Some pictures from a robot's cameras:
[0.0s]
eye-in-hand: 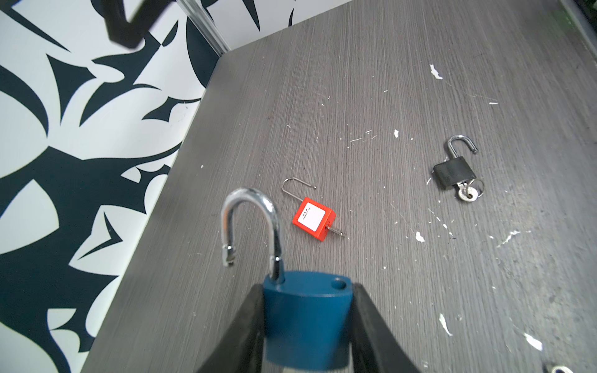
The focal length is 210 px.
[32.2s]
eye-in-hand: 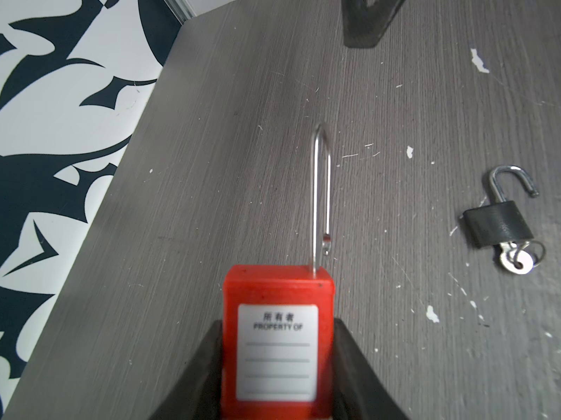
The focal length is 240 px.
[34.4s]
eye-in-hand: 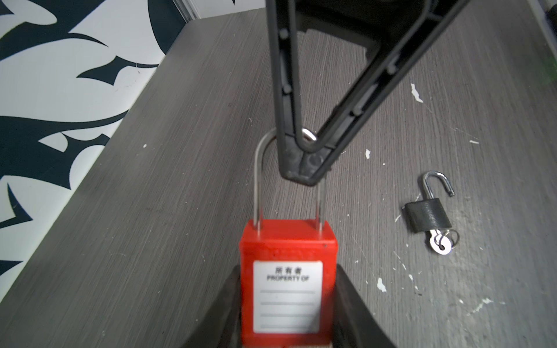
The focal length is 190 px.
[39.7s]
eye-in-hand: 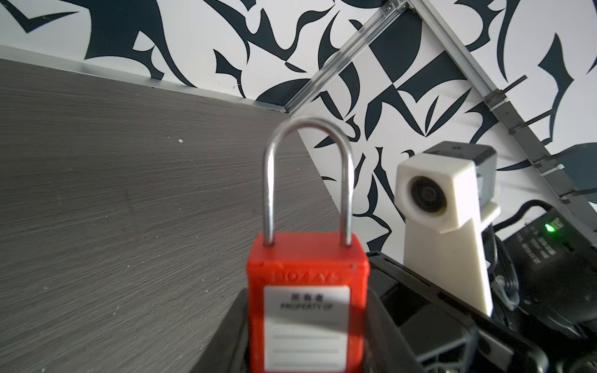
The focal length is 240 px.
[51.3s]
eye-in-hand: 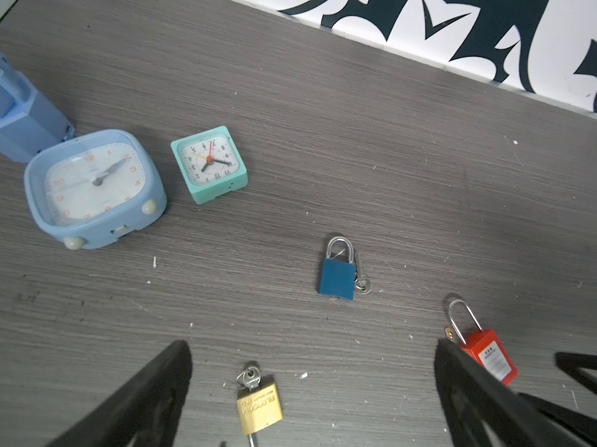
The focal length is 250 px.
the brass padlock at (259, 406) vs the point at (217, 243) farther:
the point at (217, 243)
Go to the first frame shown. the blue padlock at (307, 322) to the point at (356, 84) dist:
37 centimeters
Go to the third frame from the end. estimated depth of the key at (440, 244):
19 centimeters
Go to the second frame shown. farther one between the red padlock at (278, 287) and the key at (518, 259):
the key
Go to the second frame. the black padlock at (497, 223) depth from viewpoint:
18 centimeters
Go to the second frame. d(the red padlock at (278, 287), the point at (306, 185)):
20 centimeters
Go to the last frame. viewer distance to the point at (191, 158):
26 centimeters
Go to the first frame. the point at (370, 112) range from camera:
33 centimeters
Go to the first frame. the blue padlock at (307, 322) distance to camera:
8 centimeters
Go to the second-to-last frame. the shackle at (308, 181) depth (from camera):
66 centimeters
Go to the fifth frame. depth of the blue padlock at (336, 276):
26 centimeters
